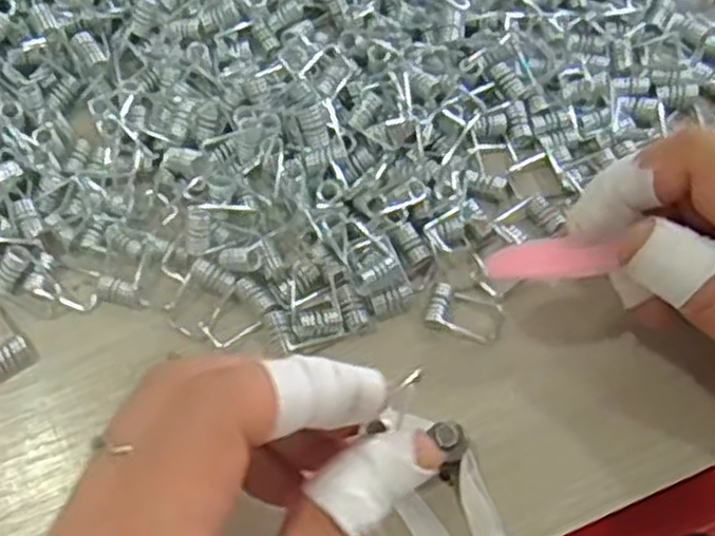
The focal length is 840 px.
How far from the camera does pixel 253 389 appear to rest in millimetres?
161

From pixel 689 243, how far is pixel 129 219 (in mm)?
165

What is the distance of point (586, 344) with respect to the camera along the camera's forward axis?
10.24 inches

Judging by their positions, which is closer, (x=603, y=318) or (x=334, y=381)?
(x=334, y=381)

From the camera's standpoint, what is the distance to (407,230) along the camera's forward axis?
26.2 cm

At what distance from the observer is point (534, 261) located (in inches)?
9.03

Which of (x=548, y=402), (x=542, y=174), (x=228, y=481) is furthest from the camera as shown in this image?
(x=542, y=174)

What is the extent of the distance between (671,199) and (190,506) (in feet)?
0.475

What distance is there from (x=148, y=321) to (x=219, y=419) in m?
0.112

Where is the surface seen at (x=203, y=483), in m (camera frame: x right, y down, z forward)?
(-0.028, 0.039, 0.152)

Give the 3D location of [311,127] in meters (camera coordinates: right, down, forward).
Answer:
(-0.015, -0.045, 0.266)

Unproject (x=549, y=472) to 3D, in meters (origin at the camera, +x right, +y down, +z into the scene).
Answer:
(0.055, 0.059, 0.243)

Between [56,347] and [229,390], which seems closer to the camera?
[229,390]

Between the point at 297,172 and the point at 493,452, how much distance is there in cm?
10.5

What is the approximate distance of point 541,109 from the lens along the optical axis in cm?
28.5

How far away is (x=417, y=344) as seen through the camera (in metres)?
0.257

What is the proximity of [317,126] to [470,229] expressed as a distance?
0.194ft

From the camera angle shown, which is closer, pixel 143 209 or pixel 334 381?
pixel 334 381

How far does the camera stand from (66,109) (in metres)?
0.282

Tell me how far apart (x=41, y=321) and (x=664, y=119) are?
21.5 cm

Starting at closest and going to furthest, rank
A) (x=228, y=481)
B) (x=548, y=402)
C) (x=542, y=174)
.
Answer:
1. (x=228, y=481)
2. (x=548, y=402)
3. (x=542, y=174)

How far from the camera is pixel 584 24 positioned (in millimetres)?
298

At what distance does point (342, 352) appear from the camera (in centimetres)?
25.5
